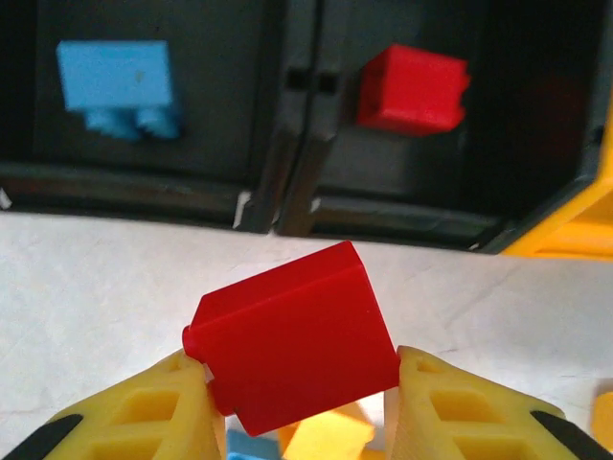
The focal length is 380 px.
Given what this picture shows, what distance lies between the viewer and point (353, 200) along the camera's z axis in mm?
162

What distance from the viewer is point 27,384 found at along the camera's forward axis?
0.608 ft

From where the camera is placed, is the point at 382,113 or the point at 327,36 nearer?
the point at 327,36

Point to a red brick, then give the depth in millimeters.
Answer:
(292, 350), 78 millimeters

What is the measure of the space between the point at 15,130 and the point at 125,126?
57mm

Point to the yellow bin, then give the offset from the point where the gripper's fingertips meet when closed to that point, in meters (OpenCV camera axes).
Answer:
(575, 225), offset (0.138, -0.038, 0.095)

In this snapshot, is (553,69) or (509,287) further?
(509,287)

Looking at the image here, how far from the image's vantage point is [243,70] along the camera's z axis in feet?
0.613

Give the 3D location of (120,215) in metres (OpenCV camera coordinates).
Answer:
(-0.075, -0.007, 0.155)

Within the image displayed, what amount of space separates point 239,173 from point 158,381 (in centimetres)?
13.3

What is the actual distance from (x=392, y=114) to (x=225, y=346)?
0.136 m

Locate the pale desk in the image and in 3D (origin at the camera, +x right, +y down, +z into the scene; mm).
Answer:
[86,287], at (-107, 28, 186)

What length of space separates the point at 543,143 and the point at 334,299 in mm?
144

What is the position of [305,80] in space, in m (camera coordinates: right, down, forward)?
(0.001, -0.048, 0.118)

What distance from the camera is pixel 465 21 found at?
209 mm

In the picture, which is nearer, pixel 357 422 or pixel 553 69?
pixel 553 69

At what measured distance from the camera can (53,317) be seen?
184mm

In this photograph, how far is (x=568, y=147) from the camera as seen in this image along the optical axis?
0.152m

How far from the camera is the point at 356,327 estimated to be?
77 millimetres

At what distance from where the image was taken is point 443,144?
0.706 ft
